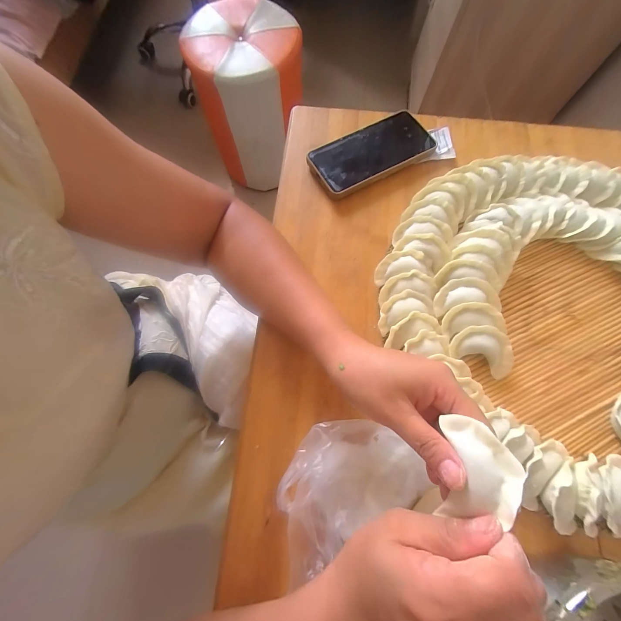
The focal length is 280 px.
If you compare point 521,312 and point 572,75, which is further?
point 572,75

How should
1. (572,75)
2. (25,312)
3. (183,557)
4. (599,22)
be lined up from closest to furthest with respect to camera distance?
(25,312), (183,557), (599,22), (572,75)

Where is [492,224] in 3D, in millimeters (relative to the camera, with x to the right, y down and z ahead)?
(208, -98, 320)

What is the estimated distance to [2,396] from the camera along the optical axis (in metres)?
0.172

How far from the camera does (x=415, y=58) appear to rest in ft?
3.812

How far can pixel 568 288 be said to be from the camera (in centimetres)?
32.1

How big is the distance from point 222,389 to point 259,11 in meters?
0.959

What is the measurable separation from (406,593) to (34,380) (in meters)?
0.250

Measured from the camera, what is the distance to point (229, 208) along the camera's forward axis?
0.979 feet

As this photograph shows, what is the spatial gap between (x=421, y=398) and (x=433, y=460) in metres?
0.037

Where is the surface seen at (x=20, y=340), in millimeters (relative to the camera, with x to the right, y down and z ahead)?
(-179, 19, 174)

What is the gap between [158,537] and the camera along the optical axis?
39.8cm

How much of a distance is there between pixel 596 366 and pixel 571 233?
151 mm

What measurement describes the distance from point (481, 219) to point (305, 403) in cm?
29.1

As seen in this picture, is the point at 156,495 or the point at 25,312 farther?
the point at 156,495

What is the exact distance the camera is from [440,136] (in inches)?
15.46

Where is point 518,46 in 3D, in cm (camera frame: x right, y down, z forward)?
(51.9, -65.9, 70.2)

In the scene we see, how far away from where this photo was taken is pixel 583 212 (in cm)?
32.9

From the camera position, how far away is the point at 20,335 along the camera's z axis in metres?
0.173

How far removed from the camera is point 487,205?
33.7 cm

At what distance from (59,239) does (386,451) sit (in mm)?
307

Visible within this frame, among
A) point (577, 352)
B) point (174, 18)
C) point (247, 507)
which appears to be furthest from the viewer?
point (174, 18)

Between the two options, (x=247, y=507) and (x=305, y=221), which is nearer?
(x=247, y=507)
